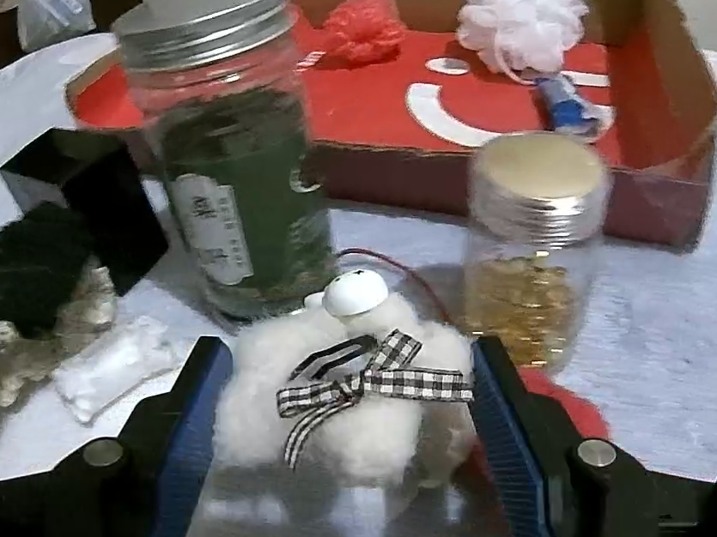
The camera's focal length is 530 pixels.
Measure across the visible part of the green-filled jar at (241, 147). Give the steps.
Physical span ≈ 4.8 cm
Edge pixels: (162, 168), (308, 131)
Span in pixels = √((308 − 162)² + (168 − 131)²) = 151 px
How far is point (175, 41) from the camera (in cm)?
13.2
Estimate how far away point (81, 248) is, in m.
0.169
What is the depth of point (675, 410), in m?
0.145
